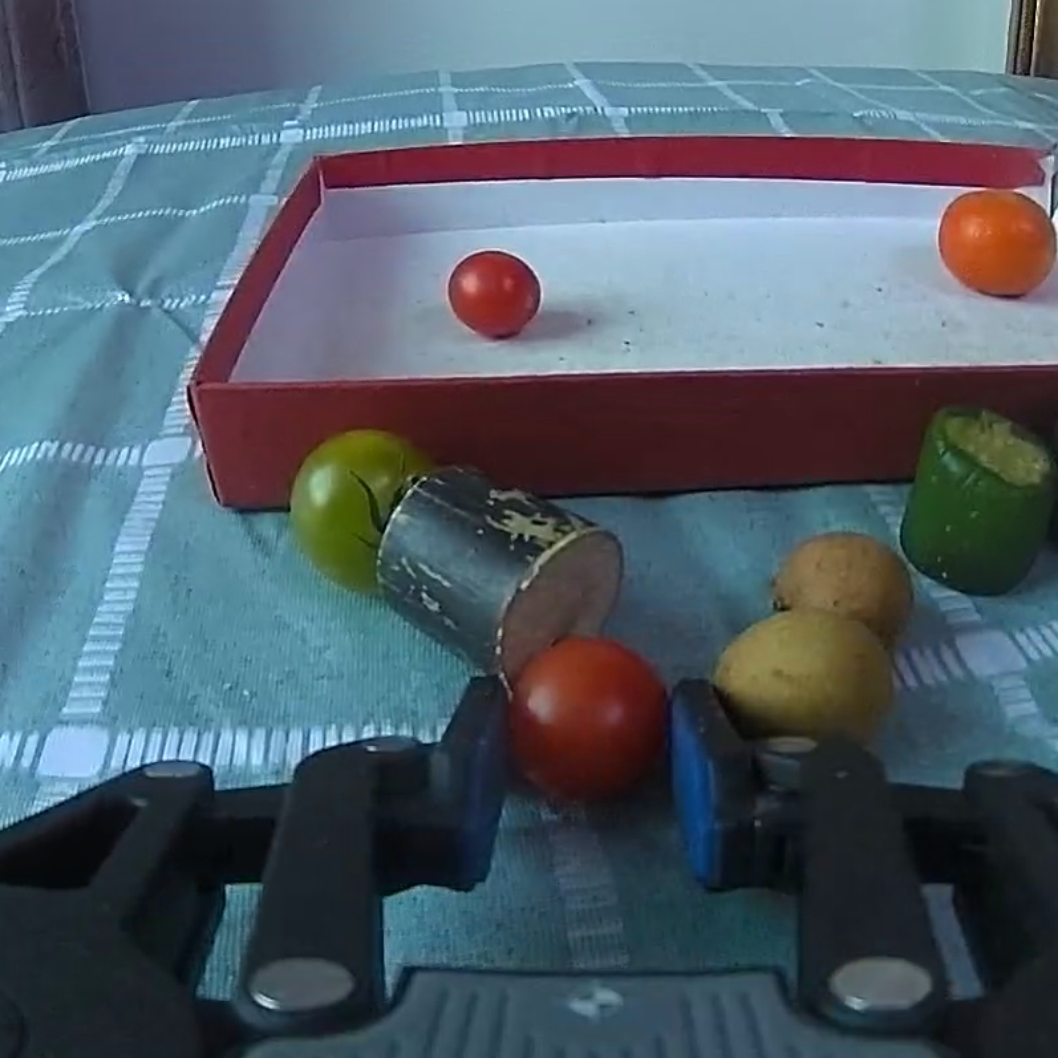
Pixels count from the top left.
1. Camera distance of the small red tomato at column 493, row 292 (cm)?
28.2
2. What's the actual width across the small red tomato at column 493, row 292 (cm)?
2.7
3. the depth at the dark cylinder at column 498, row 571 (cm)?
16.6
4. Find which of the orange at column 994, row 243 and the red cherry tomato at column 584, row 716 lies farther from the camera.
orange
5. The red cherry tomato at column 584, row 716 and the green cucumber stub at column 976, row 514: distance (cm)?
10.1
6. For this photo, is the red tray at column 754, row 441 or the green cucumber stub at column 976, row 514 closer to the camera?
green cucumber stub
